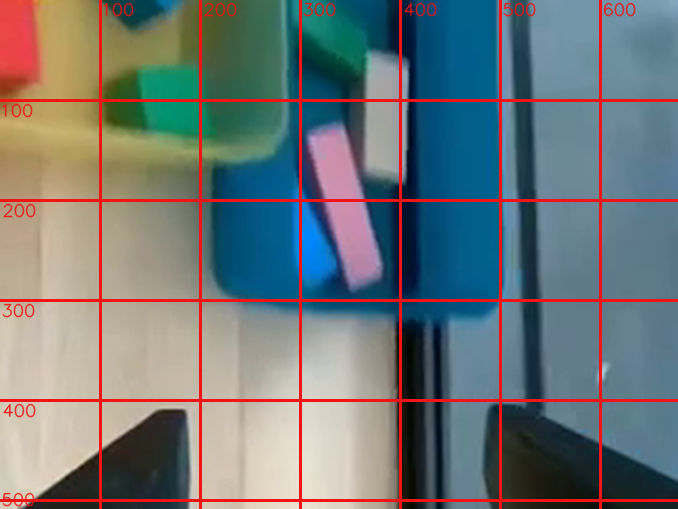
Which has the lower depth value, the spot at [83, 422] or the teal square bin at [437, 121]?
In the depth comparison of the spot at [83, 422] and the teal square bin at [437, 121], the closer one is the spot at [83, 422].

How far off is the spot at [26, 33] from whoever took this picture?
The picture puts the spot at [26, 33] at a depth of 283 mm.

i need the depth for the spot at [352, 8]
From the viewpoint of this photo, the spot at [352, 8] is 429 mm away.

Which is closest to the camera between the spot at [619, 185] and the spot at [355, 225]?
Comparing how far the spot at [619, 185] and the spot at [355, 225] are from the camera, the nearer is the spot at [355, 225].

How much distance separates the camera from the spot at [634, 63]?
The camera sees the spot at [634, 63] at a depth of 2289 mm.

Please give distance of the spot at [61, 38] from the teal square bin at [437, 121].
The vector from the spot at [61, 38] to the teal square bin at [437, 121] has a length of 189 mm.

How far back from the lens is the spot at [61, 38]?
The spot at [61, 38] sits 323 mm from the camera.

